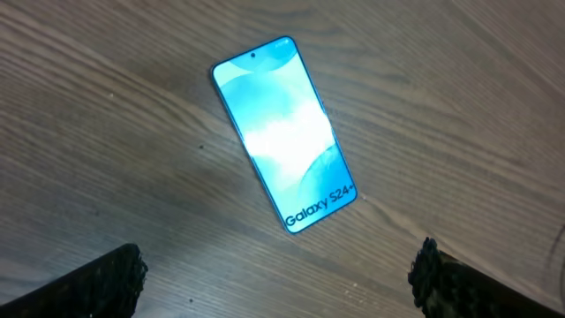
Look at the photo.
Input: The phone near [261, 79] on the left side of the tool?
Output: Yes.
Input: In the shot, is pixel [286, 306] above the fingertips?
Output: No.
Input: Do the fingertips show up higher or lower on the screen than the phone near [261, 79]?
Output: Lower.
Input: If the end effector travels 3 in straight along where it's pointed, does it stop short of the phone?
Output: Yes.
